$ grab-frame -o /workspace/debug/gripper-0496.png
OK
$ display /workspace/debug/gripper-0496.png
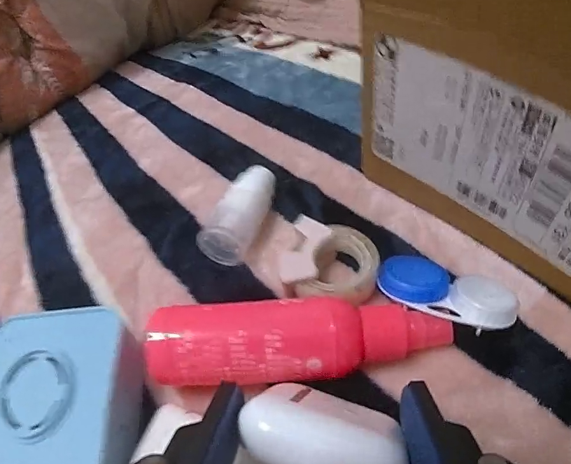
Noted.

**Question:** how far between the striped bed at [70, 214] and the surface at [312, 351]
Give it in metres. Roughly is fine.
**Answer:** Just about 0.21 m.

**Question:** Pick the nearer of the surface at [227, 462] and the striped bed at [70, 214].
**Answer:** Pretty sure it's the surface at [227, 462].

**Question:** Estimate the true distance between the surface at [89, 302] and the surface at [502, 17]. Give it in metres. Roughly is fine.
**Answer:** About 0.23 m.

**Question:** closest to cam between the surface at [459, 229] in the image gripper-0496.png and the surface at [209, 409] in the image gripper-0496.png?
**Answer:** The surface at [209, 409] in the image gripper-0496.png.

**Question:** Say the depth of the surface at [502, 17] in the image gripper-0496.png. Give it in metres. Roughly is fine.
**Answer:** Around 0.11 m.

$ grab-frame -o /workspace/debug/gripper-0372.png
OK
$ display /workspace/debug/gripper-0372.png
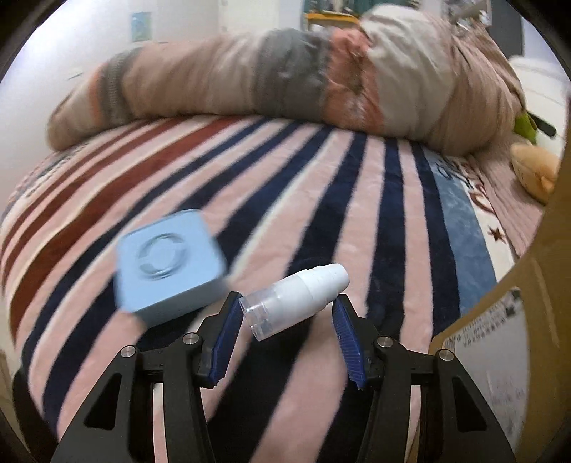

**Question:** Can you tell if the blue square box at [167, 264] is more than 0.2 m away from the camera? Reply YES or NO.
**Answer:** NO

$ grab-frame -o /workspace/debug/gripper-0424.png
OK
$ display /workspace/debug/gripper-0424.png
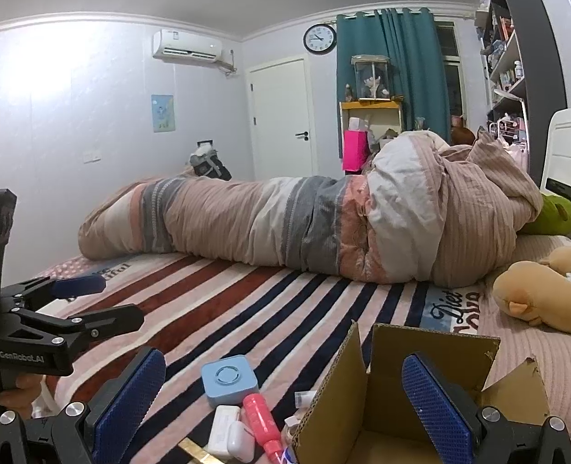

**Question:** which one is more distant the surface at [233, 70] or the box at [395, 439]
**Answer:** I'd go with the surface at [233, 70].

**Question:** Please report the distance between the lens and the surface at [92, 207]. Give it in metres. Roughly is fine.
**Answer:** Maybe 2.07 m.

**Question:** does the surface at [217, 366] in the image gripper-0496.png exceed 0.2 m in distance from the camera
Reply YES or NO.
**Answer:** NO

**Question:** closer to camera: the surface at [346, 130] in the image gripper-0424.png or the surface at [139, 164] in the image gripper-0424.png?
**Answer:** That's the surface at [139, 164] in the image gripper-0424.png.

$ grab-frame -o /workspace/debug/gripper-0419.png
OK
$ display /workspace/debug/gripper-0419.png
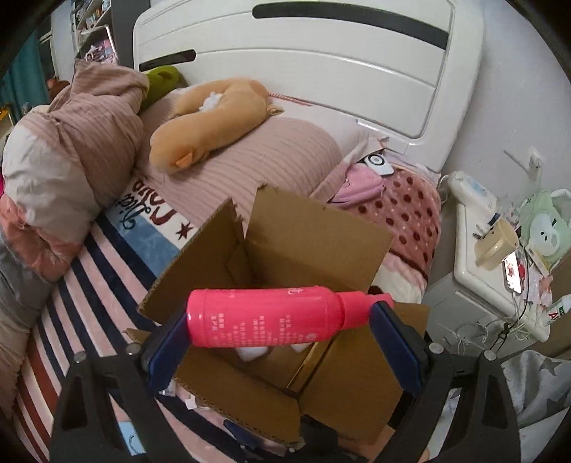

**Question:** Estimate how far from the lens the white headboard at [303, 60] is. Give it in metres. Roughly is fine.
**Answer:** It's about 0.44 m away.

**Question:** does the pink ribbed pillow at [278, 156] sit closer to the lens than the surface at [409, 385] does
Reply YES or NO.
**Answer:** NO

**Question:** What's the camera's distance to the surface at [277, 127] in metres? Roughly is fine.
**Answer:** It's roughly 0.41 m from the lens.

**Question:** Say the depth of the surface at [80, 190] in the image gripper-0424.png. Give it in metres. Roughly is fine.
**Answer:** Close to 1.96 m.

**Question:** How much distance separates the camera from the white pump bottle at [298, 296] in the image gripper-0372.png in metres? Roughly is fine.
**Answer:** 0.10 m.

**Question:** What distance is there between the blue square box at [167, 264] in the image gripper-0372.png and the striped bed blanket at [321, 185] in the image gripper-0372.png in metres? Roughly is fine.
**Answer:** 0.19 m

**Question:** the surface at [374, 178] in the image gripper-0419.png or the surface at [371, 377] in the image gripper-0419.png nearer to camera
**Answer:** Should be the surface at [371, 377] in the image gripper-0419.png.

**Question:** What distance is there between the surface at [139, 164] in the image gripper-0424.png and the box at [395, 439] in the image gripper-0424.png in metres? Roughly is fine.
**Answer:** Close to 2.84 m.

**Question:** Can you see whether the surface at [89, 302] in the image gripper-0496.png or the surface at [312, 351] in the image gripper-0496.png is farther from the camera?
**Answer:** The surface at [89, 302] in the image gripper-0496.png is the farther one.

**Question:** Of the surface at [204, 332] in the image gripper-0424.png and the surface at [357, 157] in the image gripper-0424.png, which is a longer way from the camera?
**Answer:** The surface at [357, 157] in the image gripper-0424.png, I'd say.

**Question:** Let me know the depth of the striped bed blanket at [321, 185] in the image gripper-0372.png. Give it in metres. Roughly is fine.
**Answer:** Approximately 0.26 m.

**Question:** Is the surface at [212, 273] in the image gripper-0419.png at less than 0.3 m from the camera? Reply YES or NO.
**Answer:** YES

